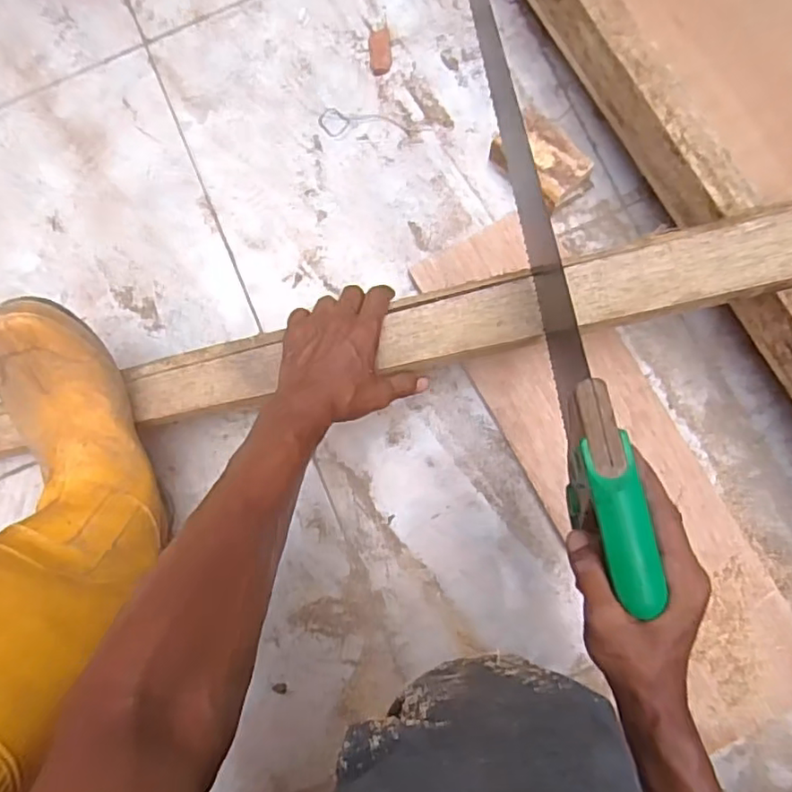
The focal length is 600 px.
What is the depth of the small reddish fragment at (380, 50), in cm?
66.0
